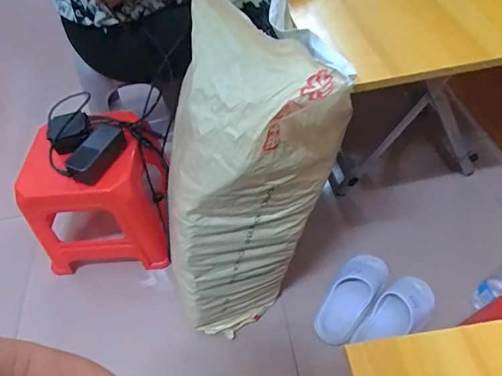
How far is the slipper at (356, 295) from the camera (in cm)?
88.9
